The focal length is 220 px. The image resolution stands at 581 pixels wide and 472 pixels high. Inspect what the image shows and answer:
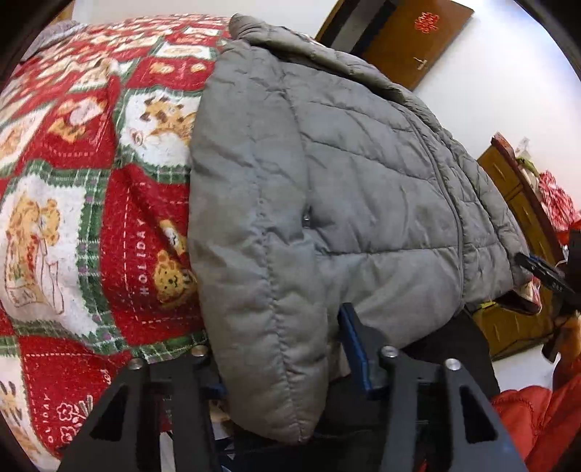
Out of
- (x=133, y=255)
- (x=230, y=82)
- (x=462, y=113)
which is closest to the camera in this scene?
(x=133, y=255)

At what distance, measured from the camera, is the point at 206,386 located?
6.5 cm

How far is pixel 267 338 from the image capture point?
0.077m

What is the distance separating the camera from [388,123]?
0.658 ft

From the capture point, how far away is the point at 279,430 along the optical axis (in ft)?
0.235

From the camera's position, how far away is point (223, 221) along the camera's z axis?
0.087 m

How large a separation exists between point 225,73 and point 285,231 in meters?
0.133

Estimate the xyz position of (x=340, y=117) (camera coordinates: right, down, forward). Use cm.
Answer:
(4.0, -11.1, 16.1)

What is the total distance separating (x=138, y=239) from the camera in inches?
3.91

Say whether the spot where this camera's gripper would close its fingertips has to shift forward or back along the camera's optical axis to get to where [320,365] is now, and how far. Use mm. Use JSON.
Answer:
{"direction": "back", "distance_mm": 45}

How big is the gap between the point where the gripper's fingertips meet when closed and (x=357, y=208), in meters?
0.073

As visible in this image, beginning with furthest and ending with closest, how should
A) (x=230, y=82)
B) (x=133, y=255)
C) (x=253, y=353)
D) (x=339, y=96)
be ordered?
(x=339, y=96) → (x=230, y=82) → (x=133, y=255) → (x=253, y=353)

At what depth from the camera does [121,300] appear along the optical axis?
8.8cm

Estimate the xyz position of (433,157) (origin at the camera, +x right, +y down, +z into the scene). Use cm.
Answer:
(17.2, -11.3, 21.8)

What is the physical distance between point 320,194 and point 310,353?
85 mm

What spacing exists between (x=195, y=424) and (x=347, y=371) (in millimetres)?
84

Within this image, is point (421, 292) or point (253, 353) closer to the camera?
point (253, 353)

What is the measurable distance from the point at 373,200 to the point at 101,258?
0.549ft

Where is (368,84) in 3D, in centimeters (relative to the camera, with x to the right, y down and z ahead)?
(11.0, -24.0, 24.7)

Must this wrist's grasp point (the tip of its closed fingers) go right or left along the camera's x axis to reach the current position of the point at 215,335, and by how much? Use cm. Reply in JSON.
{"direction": "left", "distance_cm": 3.0}

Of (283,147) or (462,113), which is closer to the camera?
(283,147)

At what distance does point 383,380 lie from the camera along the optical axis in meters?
0.064

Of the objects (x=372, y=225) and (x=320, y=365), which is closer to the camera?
(x=320, y=365)

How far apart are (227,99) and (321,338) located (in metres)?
0.141

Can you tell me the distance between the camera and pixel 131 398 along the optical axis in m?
0.045

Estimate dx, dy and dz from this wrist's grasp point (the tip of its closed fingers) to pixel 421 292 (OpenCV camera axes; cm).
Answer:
(9.2, -0.5, 0.8)
